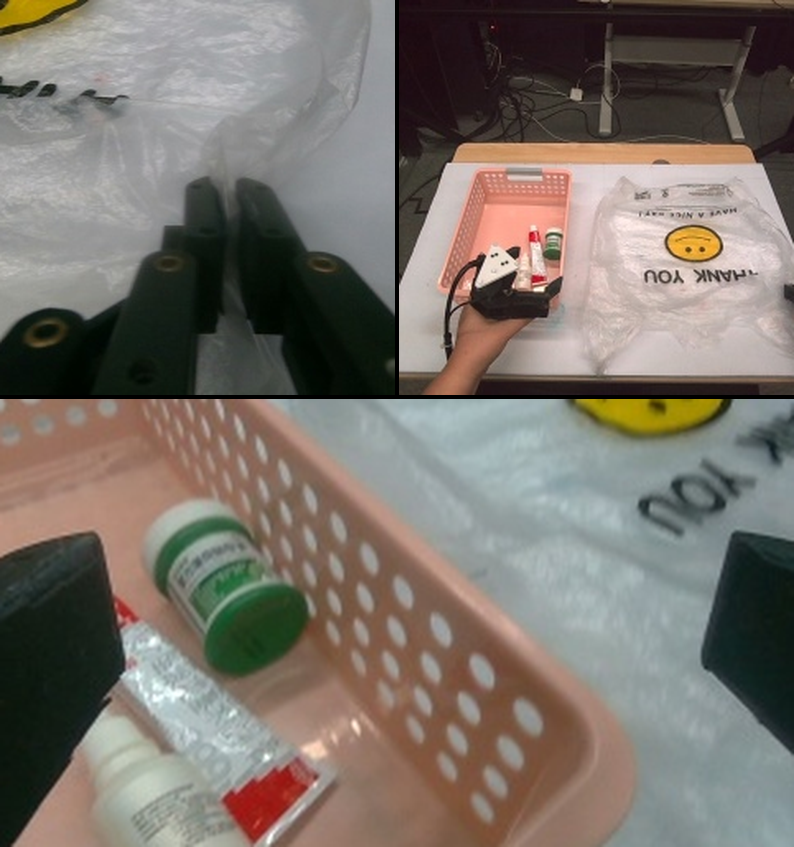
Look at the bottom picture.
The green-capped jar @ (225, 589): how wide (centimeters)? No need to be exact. 4 cm
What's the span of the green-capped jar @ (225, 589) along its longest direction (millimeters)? 65 mm
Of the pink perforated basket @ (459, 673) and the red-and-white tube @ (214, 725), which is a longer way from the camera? the red-and-white tube
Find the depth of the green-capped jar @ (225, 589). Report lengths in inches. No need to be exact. 8 in
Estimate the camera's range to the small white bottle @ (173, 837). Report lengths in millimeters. 148 mm
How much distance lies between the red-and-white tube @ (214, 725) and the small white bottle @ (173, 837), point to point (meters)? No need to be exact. 0.05 m
